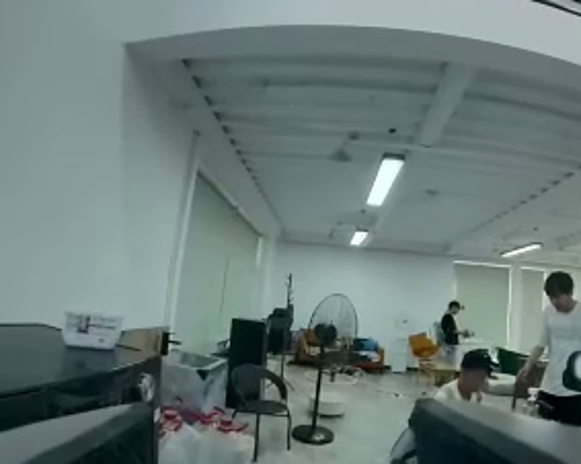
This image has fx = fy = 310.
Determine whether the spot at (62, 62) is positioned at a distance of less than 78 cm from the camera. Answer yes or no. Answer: No.
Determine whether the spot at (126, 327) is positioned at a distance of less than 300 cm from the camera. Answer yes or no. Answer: Yes.
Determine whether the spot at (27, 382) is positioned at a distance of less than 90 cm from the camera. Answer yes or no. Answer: Yes.
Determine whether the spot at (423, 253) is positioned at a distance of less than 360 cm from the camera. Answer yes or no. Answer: No.
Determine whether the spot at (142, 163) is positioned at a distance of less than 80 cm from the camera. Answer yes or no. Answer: No.
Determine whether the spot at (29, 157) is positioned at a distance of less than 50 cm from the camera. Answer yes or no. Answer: No.
